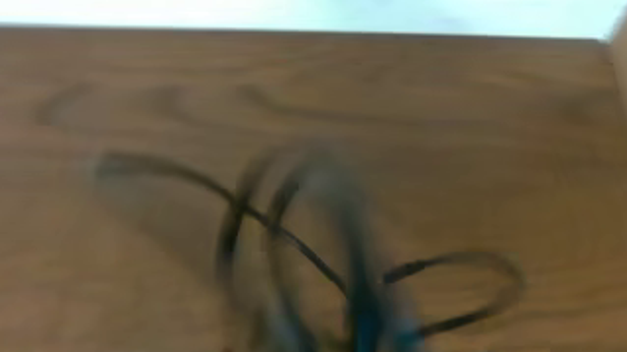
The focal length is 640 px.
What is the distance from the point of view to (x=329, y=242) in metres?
0.53

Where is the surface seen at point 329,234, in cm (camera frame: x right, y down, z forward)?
(1.5, 5.0, 53.8)

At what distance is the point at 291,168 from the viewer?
0.57 meters

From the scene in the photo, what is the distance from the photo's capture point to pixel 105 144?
0.56m

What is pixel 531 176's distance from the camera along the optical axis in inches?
22.97

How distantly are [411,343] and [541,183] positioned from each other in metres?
0.20

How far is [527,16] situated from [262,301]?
0.39m

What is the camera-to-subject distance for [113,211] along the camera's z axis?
0.53 m

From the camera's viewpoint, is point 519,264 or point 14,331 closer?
point 14,331

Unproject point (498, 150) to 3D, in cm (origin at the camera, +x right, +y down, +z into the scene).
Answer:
(17.6, -2.5, 59.4)

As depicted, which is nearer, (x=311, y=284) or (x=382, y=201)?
(x=311, y=284)

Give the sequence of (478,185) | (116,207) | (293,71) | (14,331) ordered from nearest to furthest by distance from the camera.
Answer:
(14,331)
(116,207)
(478,185)
(293,71)

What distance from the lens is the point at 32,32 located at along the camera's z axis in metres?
0.61

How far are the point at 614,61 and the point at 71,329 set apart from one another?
1.886ft

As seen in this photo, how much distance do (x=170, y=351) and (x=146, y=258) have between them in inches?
3.01

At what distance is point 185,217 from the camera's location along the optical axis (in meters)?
0.54

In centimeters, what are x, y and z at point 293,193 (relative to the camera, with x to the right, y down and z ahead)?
(-1.5, 1.6, 55.4)

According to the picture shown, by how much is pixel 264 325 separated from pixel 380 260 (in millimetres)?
108

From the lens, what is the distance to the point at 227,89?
600 mm

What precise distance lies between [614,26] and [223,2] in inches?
15.87

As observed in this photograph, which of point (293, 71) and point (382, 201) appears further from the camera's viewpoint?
point (293, 71)

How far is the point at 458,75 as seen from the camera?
0.63m

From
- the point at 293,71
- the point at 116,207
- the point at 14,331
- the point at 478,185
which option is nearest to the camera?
the point at 14,331
